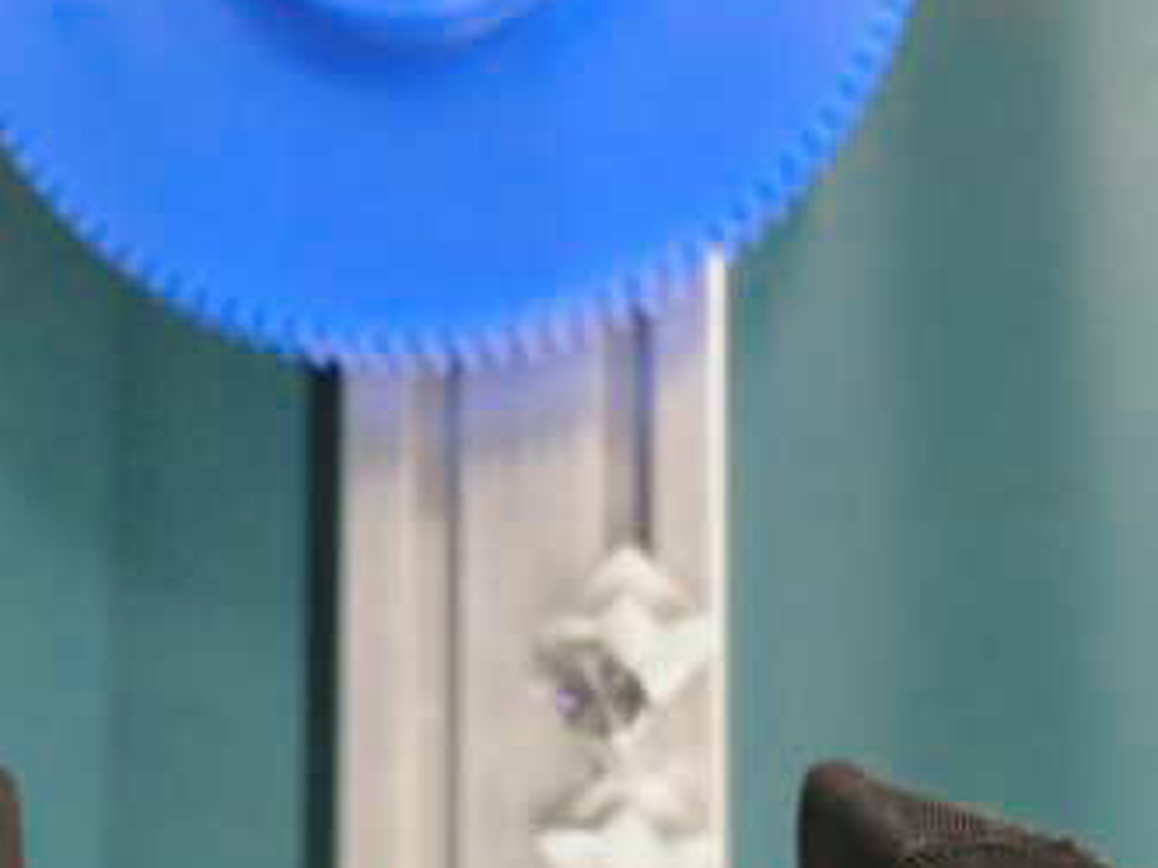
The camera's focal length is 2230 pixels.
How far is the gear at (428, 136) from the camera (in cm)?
36.6
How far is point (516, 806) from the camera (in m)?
0.382
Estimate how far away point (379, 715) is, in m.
0.387
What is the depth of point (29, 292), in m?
0.425
